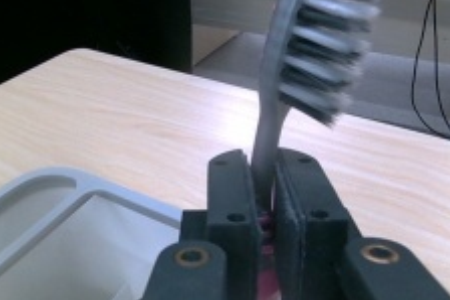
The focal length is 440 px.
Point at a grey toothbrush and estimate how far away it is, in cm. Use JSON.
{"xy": [326, 11], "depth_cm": 8.5}
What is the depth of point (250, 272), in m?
0.080
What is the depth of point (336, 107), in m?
0.088
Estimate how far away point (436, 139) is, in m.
0.387
